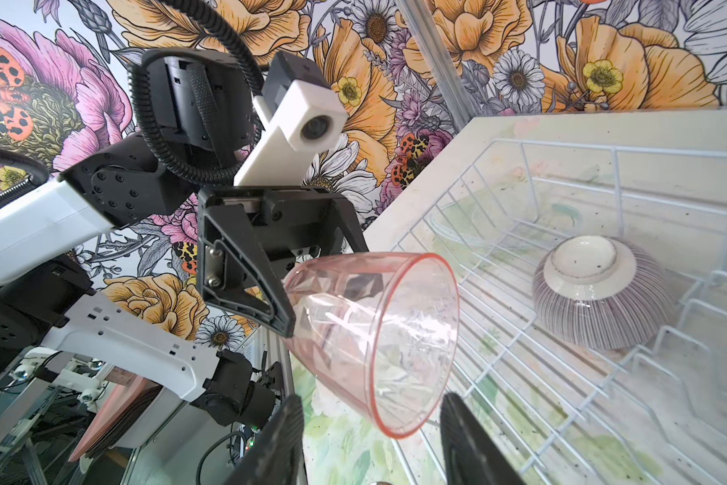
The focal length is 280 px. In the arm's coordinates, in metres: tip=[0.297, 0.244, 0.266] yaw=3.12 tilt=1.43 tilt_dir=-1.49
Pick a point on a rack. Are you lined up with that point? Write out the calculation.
Rack: pixel (543, 374)
Going straight down, the gripper lands: below the picture
Offset right in the picture ~ 0.041 m
Offset up in the picture ~ 0.115 m
Picture right, in the arm's axes = (cos(yaw), sin(yaw)) = (cos(3.12), sin(3.12)) = (-1.000, 0.022)
Picture up, in the arm's axes = (-sin(yaw), cos(yaw)) = (-0.022, -1.000)
Move = offset right * picture right + offset up * picture up = 0.041 * (-1.000, 0.022) + 0.115 * (-0.022, -1.000) = (-0.044, -0.114) m
Goal = tip + move = (0.297, 0.244) + (-0.044, -0.114) = (0.253, 0.130) m
Distance to move = sqrt((-0.044)**2 + (-0.114)**2) = 0.122 m
Lined up (within 0.02 m)? 0.122 >= 0.02, so no
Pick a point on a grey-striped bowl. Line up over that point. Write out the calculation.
Grey-striped bowl: pixel (600, 294)
Going straight down, the gripper lands: below the picture
Offset right in the picture ~ 0.113 m
Offset up in the picture ~ 0.123 m
Picture right, in the arm's axes = (cos(yaw), sin(yaw)) = (cos(3.12), sin(3.12)) = (-1.000, 0.022)
Picture up, in the arm's axes = (-sin(yaw), cos(yaw)) = (-0.022, -1.000)
Move = offset right * picture right + offset up * picture up = 0.113 * (-1.000, 0.022) + 0.123 * (-0.022, -1.000) = (-0.116, -0.121) m
Goal = tip + move = (0.297, 0.244) + (-0.116, -0.121) = (0.181, 0.123) m
Distance to move = sqrt((-0.116)**2 + (-0.121)**2) = 0.168 m
Lined up before the move (within 0.02 m)? 0.168 >= 0.02, so no
